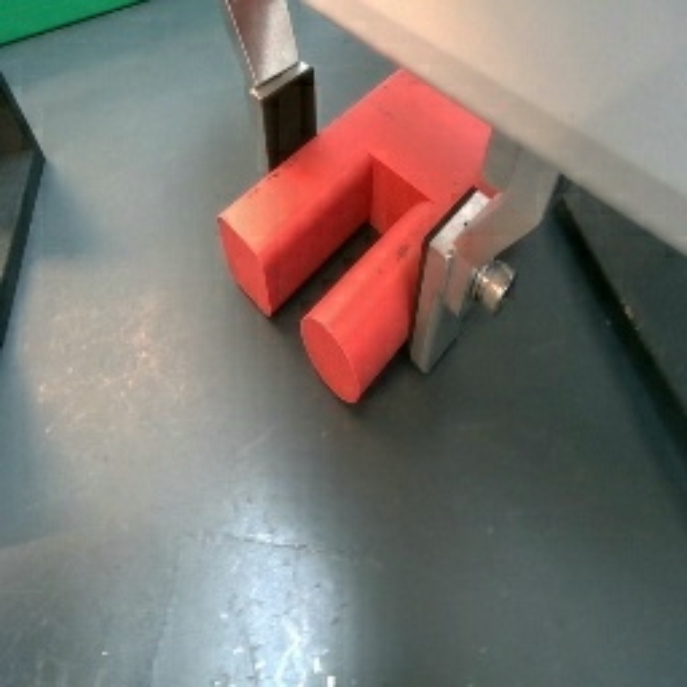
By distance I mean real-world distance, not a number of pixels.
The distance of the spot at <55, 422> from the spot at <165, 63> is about 15.7 cm.
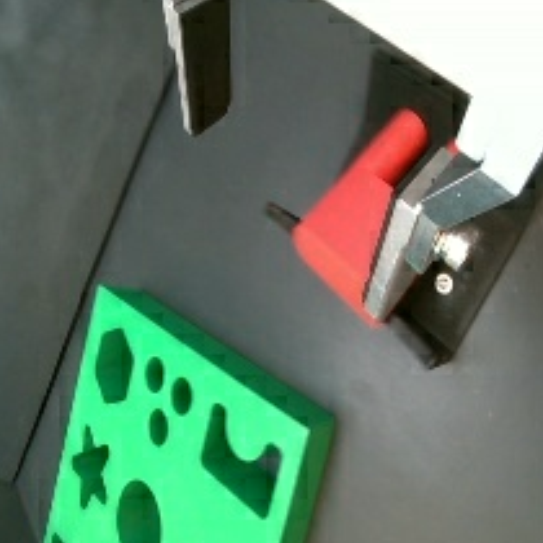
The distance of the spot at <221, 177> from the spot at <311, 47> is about 11.5 cm.
